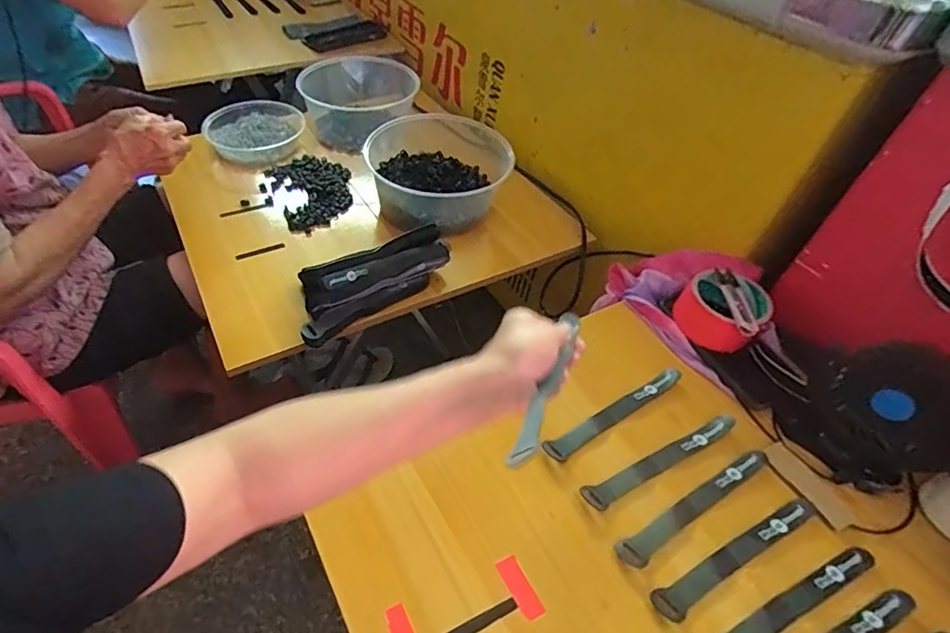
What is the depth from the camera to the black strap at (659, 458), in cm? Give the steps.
Edges: (584, 499), (735, 421)
Actual size parallel to the image plane ≈ 16.9 cm
Size in the image = √((735 - 584)² + (499 - 421)²) = 170 px
Focal length ≈ 510 px
Depth = focal length · actual size / size in the image = 510 · 16.9 / 170 = 50.7 cm
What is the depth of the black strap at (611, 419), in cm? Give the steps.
Edges: (546, 454), (681, 374)
Actual size parallel to the image plane ≈ 16.6 cm
Size in the image = √((681 - 546)² + (454 - 374)²) = 157 px
Depth = focal length · actual size / size in the image = 510 · 16.6 / 157 = 53.9 cm
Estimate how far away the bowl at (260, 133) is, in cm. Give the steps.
Edges: (201, 127), (305, 127)
Actual size parallel to the image plane ≈ 20.3 cm
Size in the image = 305 - 201 = 104 px
Depth = focal length · actual size / size in the image = 510 · 20.3 / 104 = 99.5 cm
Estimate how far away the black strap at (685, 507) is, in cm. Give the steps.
Edges: (621, 561), (765, 459)
Actual size parallel to the image plane ≈ 16.4 cm
Size in the image = √((765 - 621)² + (561 - 459)²) = 176 px
Depth = focal length · actual size / size in the image = 510 · 16.4 / 176 = 47.5 cm
